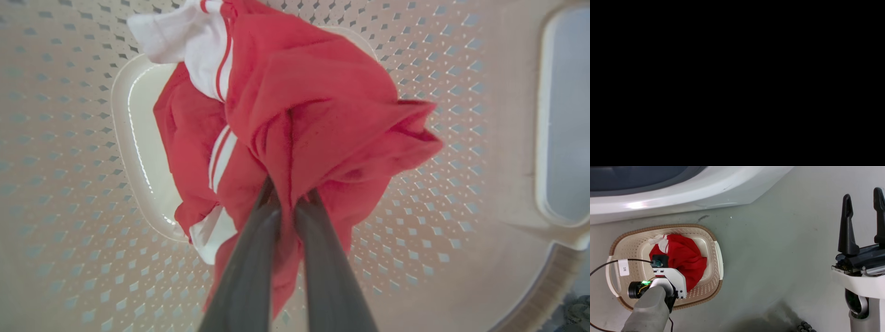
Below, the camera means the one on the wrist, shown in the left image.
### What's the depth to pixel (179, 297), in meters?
Estimated at 0.170 m.

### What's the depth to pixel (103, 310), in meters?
Estimated at 0.146 m.

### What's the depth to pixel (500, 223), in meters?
Estimated at 0.140 m.

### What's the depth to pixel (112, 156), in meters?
Estimated at 0.194 m.

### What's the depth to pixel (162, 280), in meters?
Estimated at 0.180 m.

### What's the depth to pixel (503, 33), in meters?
Estimated at 0.119 m.

